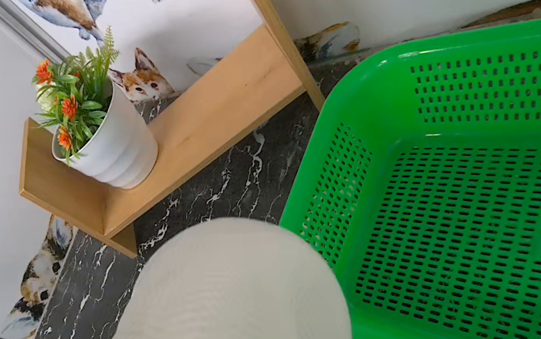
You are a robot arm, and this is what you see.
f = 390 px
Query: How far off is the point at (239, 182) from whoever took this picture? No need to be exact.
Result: 59 cm
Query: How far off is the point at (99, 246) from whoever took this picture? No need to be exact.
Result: 68 cm
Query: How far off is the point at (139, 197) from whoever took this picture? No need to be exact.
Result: 56 cm
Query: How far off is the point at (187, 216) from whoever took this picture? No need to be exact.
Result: 60 cm
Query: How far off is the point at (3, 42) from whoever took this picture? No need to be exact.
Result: 69 cm
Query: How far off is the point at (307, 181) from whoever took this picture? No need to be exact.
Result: 42 cm
